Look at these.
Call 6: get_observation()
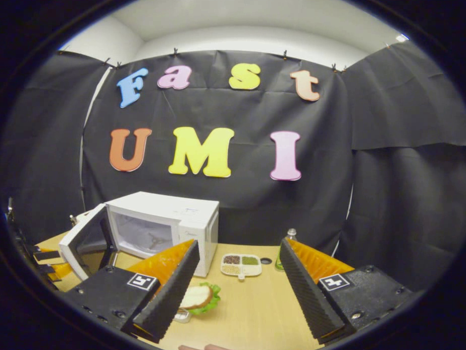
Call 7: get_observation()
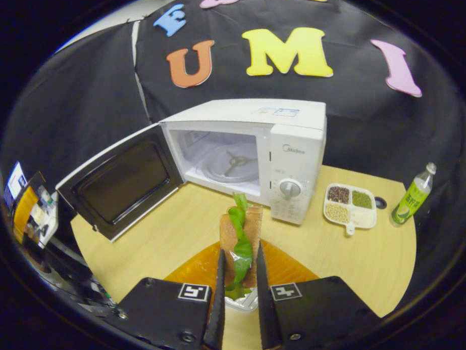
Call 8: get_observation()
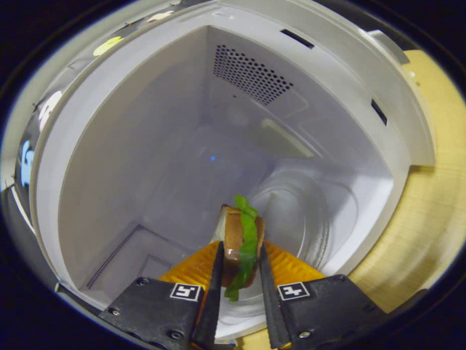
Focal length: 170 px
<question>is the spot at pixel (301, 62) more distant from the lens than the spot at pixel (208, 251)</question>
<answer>No.</answer>
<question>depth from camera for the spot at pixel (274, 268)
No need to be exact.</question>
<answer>Estimated at 9 cm.</answer>
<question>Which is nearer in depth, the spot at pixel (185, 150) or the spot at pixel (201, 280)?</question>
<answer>Pretty sure it's the spot at pixel (201, 280).</answer>
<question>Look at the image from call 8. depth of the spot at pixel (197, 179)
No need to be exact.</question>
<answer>The depth is 34 cm.</answer>
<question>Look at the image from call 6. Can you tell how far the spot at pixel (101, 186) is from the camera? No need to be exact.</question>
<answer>The depth is 79 cm.</answer>
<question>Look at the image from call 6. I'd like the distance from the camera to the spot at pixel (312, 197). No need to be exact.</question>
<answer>84 cm, roughly.</answer>
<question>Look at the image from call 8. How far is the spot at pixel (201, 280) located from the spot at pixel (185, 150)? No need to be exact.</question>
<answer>About 29 cm.</answer>
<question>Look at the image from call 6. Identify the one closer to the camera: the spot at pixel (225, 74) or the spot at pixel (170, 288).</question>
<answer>Going with the spot at pixel (170, 288).</answer>
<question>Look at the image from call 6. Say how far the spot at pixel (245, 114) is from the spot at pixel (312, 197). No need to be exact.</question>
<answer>The distance is about 66 cm.</answer>
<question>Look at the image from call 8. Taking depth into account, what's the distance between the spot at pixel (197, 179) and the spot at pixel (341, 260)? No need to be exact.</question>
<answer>About 30 cm, straight-line.</answer>
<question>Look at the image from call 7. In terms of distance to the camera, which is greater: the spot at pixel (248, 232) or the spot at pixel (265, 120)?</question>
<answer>The spot at pixel (265, 120).</answer>
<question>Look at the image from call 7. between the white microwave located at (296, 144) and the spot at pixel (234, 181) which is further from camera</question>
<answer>Looks like the spot at pixel (234, 181).</answer>
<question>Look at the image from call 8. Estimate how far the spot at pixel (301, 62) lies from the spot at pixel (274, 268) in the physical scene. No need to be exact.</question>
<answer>Just about 14 cm.</answer>
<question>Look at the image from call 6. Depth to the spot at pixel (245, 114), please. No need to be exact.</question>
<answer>The camera is 87 cm from the spot at pixel (245, 114).</answer>
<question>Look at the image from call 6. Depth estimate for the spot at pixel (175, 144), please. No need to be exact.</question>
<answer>Roughly 88 cm.</answer>
